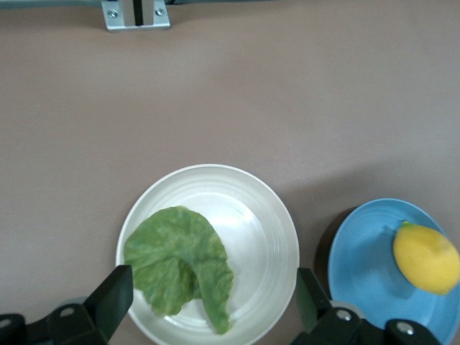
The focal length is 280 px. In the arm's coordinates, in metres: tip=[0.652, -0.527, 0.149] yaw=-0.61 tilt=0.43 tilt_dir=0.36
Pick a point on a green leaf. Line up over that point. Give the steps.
Green leaf: at (175, 251)
Where the gripper would land: (191, 268)
Error right in the image ≈ -0.017 m
Error up in the image ≈ 0.017 m
Image right, in the arm's axes = (cos(yaw), sin(yaw)) = (cos(-0.61), sin(-0.61)) = (0.820, -0.573)
Image up, in the arm's axes = (-sin(yaw), cos(yaw)) = (0.573, 0.820)
Move = error right · image right + error up · image up = -0.017 · (0.820, -0.573) + 0.017 · (0.573, 0.820) = (-0.004, 0.024) m
Target = tip + move = (0.652, -0.527) + (-0.004, 0.024) = (0.648, -0.503) m
Distance to move = √((-0.004)² + 0.024²) = 0.024 m
Already lined up (within 0.02 m)? 0.024 ≥ 0.02, so no
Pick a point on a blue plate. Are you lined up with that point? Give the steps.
Blue plate: at (366, 279)
Where the gripper would land: (191, 268)
Error right in the image ≈ 0.222 m
Error up in the image ≈ -0.023 m
Image right, in the arm's axes = (cos(yaw), sin(yaw)) = (cos(-0.61), sin(-0.61)) = (0.820, -0.573)
Image up, in the arm's axes = (-sin(yaw), cos(yaw)) = (0.573, 0.820)
Move = error right · image right + error up · image up = 0.222 · (0.820, -0.573) + (-0.023) · (0.573, 0.820) = (0.169, -0.146) m
Target = tip + move = (0.652, -0.527) + (0.169, -0.146) = (0.821, -0.673) m
Distance to move = √(0.169² + (-0.146)²) = 0.223 m
Lined up (within 0.02 m)? 0.223 ≥ 0.02, so no
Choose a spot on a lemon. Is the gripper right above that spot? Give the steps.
Lemon: at (427, 258)
Where the gripper would land: (191, 268)
Error right in the image ≈ 0.268 m
Error up in the image ≈ 0.003 m
Image right, in the arm's axes = (cos(yaw), sin(yaw)) = (cos(-0.61), sin(-0.61)) = (0.820, -0.573)
Image up, in the arm's axes = (-sin(yaw), cos(yaw)) = (0.573, 0.820)
Move = error right · image right + error up · image up = 0.268 · (0.820, -0.573) + 0.003 · (0.573, 0.820) = (0.221, -0.151) m
Target = tip + move = (0.652, -0.527) + (0.221, -0.151) = (0.873, -0.678) m
Distance to move = √(0.221² + (-0.151)²) = 0.268 m
Lined up (within 0.02 m)? 0.268 ≥ 0.02, so no
